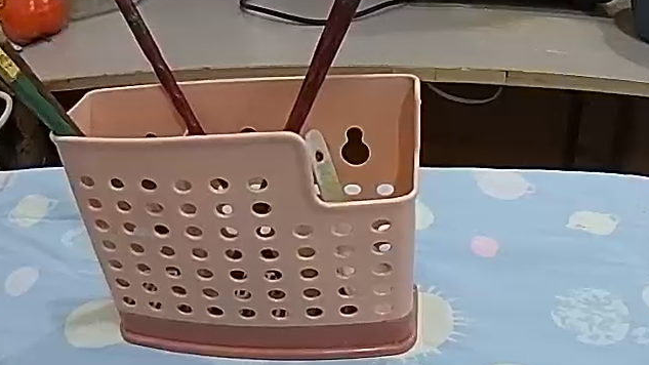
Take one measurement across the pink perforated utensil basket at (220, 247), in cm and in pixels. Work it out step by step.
Physical size ≈ 15.9 cm
Edge pixels: (236, 80), (246, 357)
Size in the image = sqrt((246 - 236)^2 + (357 - 80)^2) = 277 px
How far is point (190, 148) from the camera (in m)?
0.283
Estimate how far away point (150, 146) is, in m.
0.284
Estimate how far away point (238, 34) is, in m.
0.698
